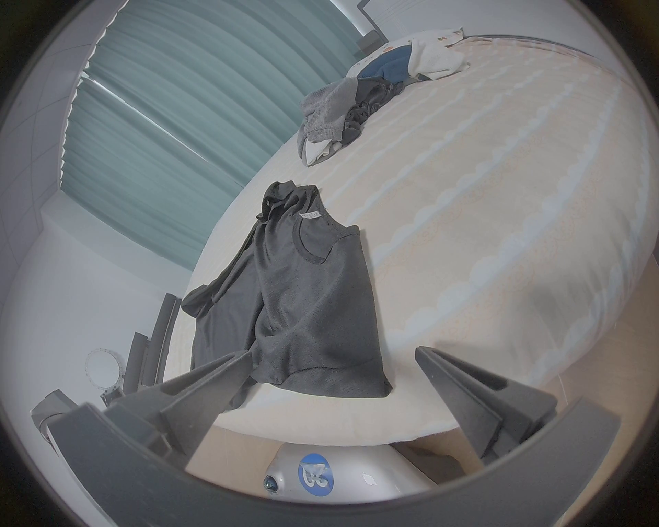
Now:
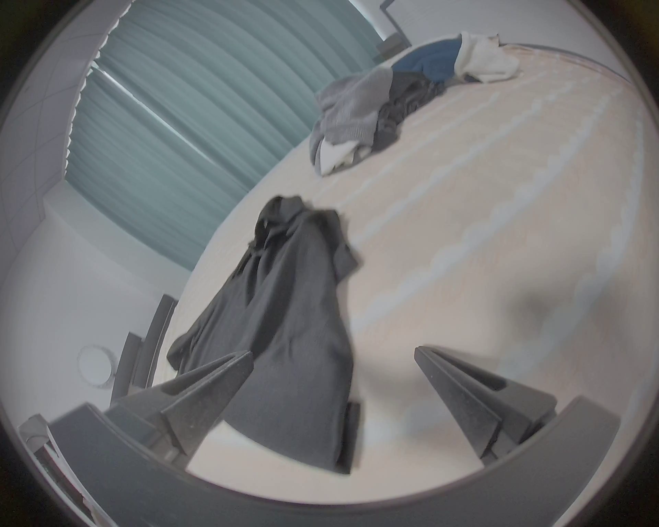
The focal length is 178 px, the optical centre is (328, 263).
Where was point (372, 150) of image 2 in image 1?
[342, 145]
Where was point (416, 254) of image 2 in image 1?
[357, 200]
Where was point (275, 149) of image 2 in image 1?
[266, 145]
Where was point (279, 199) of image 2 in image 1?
[277, 184]
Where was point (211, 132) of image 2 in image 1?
[204, 134]
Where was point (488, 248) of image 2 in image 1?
[391, 189]
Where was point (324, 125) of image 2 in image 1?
[307, 128]
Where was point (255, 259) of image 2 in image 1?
[262, 226]
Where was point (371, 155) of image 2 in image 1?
[341, 148]
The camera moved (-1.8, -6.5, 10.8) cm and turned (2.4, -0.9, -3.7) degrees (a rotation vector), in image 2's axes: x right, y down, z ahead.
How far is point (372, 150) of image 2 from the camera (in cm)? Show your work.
Match in image 1: (342, 145)
Lens distortion: too large to triangulate
Depth by eye ~ 25.1 cm
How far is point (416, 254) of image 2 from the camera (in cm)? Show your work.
Match in image 1: (357, 200)
Lens distortion: small
With the camera's turn undone = (357, 200) rotated by (-2.4, 0.9, 3.7) degrees = (363, 210)
Disparity in x = 363 - 416 = -53 px
Pixels from centre = 363 - 328 = 35 px
Depth = (focal length * move right - pixels from centre * move ahead) / disparity = (178 * (-1.8) - 35 * 10.8) / (-53) = (-320.4 - 378) / (-53) = -698.4 / (-53) = 13.2 cm
